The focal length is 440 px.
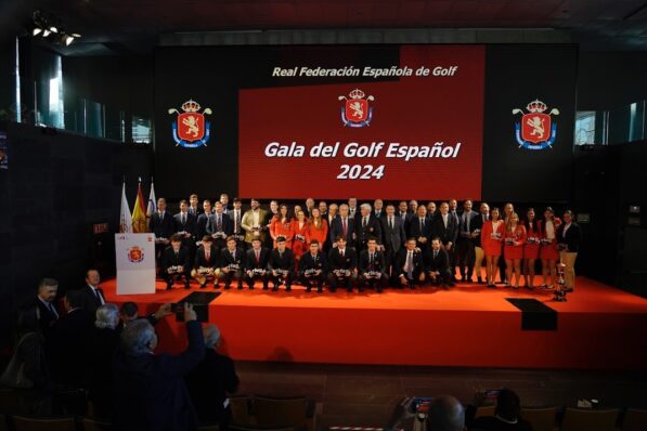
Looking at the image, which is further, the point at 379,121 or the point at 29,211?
the point at 379,121

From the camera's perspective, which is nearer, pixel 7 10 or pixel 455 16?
pixel 7 10

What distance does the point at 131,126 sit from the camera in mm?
10804

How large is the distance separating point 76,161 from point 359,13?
6.84 meters

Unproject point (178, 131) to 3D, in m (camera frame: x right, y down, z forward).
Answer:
(-3.52, -2.03, 10.62)

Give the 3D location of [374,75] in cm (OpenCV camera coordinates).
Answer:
(121, -332, 1036)

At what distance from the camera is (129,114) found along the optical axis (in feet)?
39.0

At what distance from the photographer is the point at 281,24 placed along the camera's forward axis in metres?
10.7

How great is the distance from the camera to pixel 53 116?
8.08 meters

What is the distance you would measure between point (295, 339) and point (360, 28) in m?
8.04

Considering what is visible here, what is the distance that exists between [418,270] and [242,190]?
4.88m

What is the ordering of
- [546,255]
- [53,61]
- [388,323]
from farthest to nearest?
[53,61]
[546,255]
[388,323]

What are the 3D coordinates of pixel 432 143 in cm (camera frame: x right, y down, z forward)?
(260, -171, 1040)

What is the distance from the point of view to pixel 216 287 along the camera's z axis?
802 cm

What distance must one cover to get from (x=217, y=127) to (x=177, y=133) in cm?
98

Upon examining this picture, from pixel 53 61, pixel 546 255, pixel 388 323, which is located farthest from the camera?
pixel 53 61

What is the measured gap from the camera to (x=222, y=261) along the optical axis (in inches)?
321

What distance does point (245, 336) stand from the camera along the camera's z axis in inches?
262

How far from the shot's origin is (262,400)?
373cm

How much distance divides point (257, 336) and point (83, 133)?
5761mm

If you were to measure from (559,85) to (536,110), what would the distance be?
771 mm

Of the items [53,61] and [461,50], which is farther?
[53,61]

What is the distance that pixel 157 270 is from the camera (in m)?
9.27
